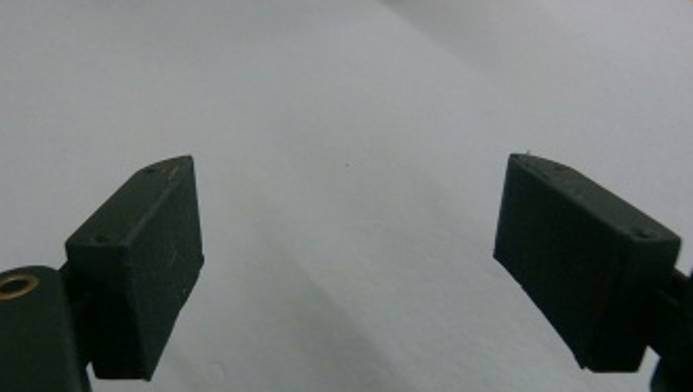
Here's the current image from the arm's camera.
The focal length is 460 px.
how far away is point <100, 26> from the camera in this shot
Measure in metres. I'd say 0.190 meters.
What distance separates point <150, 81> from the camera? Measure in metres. Point <150, 81> sits about 0.180 meters away.
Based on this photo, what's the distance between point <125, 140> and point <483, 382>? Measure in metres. ~0.147 meters
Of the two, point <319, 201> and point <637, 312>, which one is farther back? Point <319, 201> sits farther back.
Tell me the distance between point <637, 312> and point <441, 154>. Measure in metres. My estimate is 0.123 meters.
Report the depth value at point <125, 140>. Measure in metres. 0.162 meters from the camera.
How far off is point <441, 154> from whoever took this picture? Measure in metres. 0.196 meters or so.
